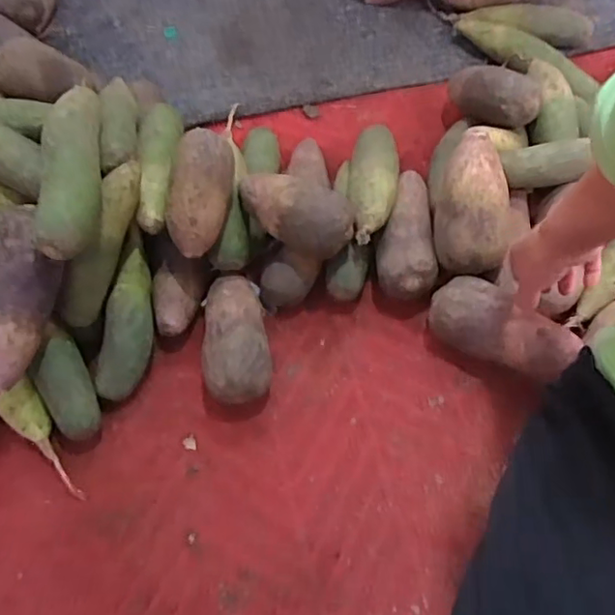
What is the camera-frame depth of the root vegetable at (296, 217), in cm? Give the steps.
Edges: (240, 194), (353, 235)
Physical span across the line of sight ≈ 13.2 cm
Apparent span = √((353 − 240)² + (235 − 194)²) = 120 px
Focal length ≈ 600 px
Distance from the camera = focal length × physical span ÷ apparent span = 600 × 13.2 ÷ 120 = 66.0 cm
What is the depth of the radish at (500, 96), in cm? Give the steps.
Edges: (448, 88), (540, 103)
Physical span across the line of sight ≈ 11.8 cm
Apparent span = √((540 − 448)² + (103 − 88)²) = 93 px
Distance from the camera = focal length × physical span ÷ apparent span = 600 × 11.8 ÷ 93 = 76.1 cm
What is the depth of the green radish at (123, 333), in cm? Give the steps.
Edges: (138, 247), (110, 401)
Physical span across the line of sight ≈ 17.3 cm
Apparent span = √((138 − 110)² + (401 − 247)²) = 157 px
Distance from the camera = focal length × physical span ÷ apparent span = 600 × 17.3 ÷ 157 = 66.1 cm
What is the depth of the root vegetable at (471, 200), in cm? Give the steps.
Edges: (470, 129), (469, 274)
Physical span across the line of sight ≈ 16.5 cm
Apparent span = √((470 − 469)² + (274 − 129)²) = 145 px
Distance from the camera = focal length × physical span ÷ apparent span = 600 × 16.5 ÷ 145 = 68.3 cm
